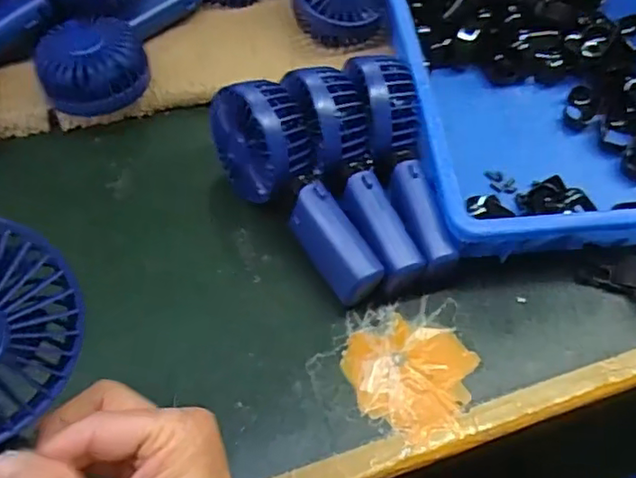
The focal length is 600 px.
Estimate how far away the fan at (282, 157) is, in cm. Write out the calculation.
Endpoints: (232, 84), (350, 305)
Actual size ≈ 18.1 cm
Size in the image = √((350 − 232)² + (305 − 84)²) = 251 px
Depth = focal length × actual size ÷ size in the image = 600 × 18.1 ÷ 251 = 43.3 cm
